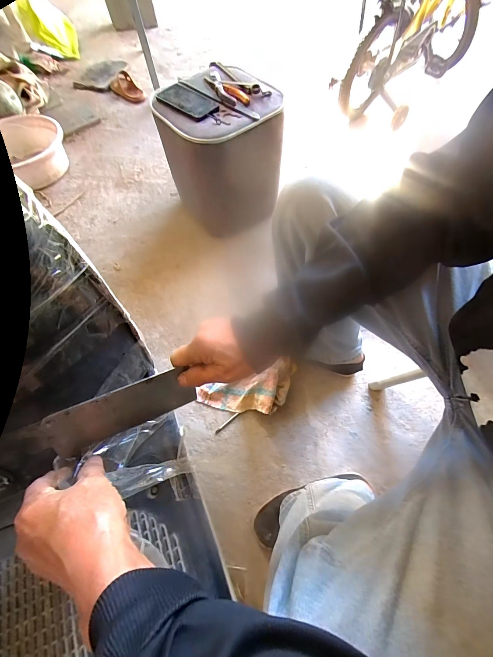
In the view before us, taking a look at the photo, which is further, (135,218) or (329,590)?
(135,218)

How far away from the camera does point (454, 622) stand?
18.3 centimetres

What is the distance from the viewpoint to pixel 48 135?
0.94 metres

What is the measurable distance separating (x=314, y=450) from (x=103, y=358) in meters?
0.52

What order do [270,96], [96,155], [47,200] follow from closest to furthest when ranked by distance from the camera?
[270,96] → [47,200] → [96,155]

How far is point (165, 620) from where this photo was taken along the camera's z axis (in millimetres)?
152

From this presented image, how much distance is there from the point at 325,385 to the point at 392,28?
1208mm

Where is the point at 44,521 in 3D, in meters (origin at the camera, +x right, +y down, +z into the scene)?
(-0.154, 0.147, 0.205)

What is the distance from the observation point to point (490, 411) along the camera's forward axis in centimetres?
23.9

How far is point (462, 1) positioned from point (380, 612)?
1.79 metres

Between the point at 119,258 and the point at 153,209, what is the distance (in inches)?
8.69

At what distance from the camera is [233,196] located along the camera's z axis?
75.7 cm

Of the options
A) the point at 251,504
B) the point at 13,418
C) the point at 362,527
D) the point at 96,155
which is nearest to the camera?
the point at 13,418

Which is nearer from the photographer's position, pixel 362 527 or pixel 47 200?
pixel 362 527

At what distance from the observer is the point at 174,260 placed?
0.85 m

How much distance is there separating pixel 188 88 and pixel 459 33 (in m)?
1.28

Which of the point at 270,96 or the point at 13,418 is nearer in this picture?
the point at 13,418

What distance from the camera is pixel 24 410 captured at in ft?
0.81

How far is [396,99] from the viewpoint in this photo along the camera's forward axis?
1151 millimetres

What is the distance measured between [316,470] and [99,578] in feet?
1.70

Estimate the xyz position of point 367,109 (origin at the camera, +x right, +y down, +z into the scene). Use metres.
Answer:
(0.511, -0.925, 1.131)

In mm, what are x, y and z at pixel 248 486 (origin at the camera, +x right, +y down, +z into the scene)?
(4, 346, 586)

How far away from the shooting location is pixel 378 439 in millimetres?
628
